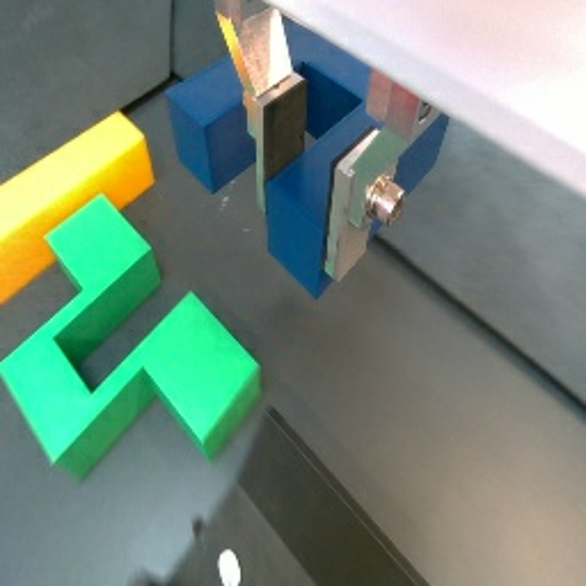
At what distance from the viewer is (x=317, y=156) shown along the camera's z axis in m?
0.16

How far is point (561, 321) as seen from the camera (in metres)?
0.23

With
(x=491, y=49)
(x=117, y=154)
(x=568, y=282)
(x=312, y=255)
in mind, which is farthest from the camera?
(x=117, y=154)

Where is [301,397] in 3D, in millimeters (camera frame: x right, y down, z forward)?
(10, 49, 233)

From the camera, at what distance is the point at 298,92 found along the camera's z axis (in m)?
0.15

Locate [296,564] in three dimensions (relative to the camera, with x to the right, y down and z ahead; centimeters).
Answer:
(0.5, 10.5, 18.5)

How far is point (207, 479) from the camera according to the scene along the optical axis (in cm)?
20.8

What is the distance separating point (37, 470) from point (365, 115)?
235 millimetres

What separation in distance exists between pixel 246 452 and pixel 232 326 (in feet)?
0.22

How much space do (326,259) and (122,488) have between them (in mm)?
156

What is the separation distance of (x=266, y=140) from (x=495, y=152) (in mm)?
189

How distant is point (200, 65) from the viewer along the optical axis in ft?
1.19

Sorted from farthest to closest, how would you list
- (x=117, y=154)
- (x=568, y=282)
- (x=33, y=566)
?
(x=117, y=154) → (x=568, y=282) → (x=33, y=566)

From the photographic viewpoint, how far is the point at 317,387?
0.24 meters

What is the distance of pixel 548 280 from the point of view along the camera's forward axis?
0.24m

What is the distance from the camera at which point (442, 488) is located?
211 millimetres

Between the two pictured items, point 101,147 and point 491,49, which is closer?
point 491,49

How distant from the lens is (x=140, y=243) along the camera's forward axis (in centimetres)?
24.5

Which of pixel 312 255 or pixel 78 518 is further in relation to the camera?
pixel 78 518

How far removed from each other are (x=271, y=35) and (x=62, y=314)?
0.18m

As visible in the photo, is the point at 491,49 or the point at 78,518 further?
the point at 78,518

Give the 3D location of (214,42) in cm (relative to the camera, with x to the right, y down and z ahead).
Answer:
(-7.2, -18.9, 35.4)

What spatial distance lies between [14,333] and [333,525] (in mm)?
230
